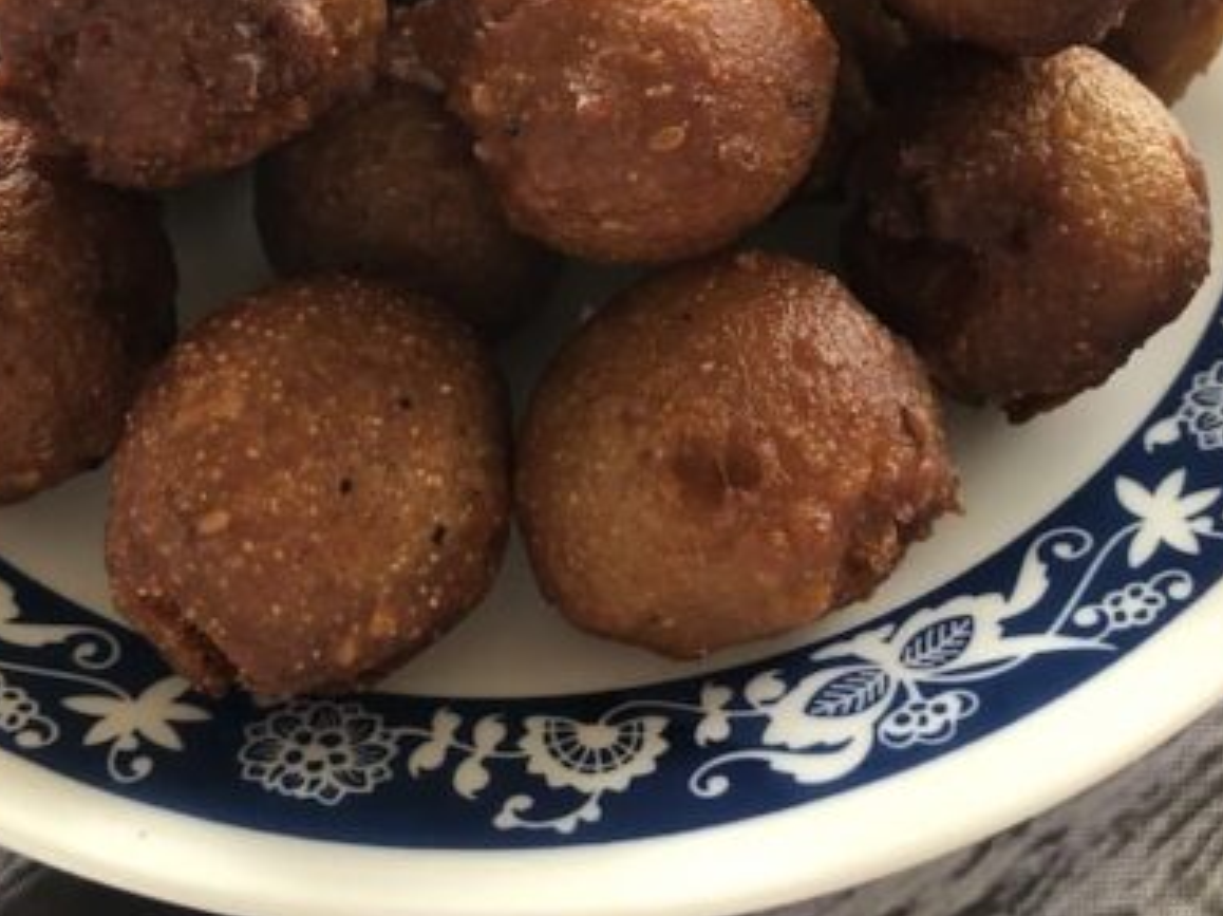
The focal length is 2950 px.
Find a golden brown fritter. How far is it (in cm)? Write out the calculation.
Position in the image: (727, 458)
Edges: (527, 543), (923, 372)
Size in pixels = sqrt((923 - 527)^2 + (543 - 372)^2) = 431 px
Real size: about 4.7 cm
Depth = focal length * real size / size in pixels = 2950 * 4.7 / 431 = 32.2 cm
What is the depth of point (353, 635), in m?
0.315
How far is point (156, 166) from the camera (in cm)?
32.8
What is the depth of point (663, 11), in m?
0.324
